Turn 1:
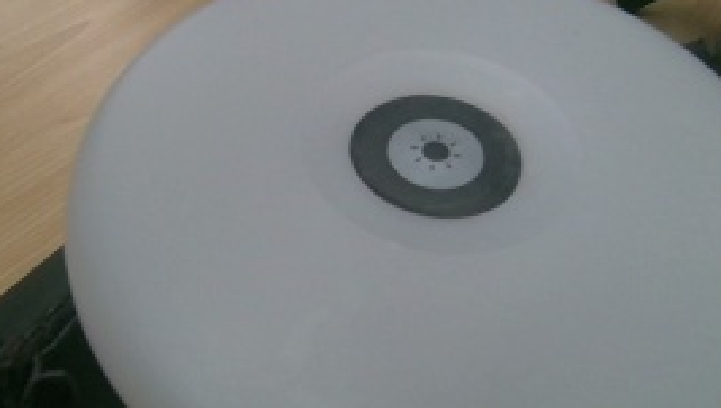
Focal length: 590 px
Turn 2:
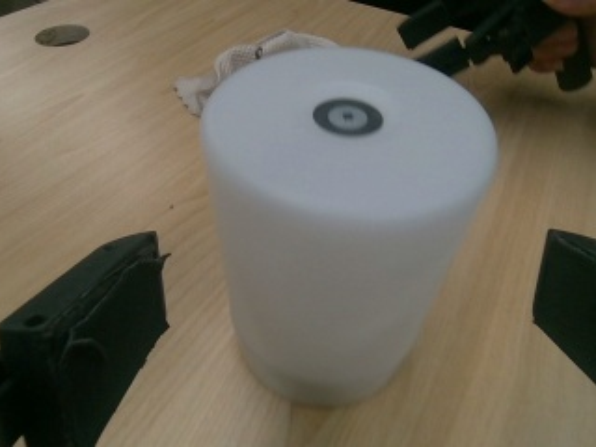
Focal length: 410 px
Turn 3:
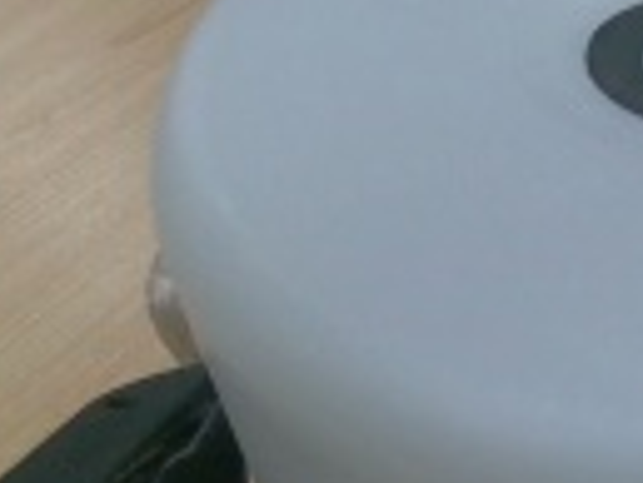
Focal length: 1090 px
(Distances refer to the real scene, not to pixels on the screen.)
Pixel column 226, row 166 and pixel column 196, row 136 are 4 mm apart.
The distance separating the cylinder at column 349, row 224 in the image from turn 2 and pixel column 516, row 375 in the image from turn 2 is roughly 148 mm.
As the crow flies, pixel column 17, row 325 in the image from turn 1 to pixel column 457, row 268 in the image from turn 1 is 52 mm.
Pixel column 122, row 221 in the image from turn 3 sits 271 mm from the camera.
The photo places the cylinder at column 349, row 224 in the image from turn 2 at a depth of 93 mm.
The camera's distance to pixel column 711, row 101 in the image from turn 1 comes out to 77 mm.
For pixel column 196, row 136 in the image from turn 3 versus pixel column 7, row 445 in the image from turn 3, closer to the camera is pixel column 196, row 136 in the image from turn 3.
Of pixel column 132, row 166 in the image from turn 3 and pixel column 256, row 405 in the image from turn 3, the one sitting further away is pixel column 132, row 166 in the image from turn 3.
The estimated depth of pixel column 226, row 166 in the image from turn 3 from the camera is 68 mm.
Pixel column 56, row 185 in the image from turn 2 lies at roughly 261 mm from the camera.
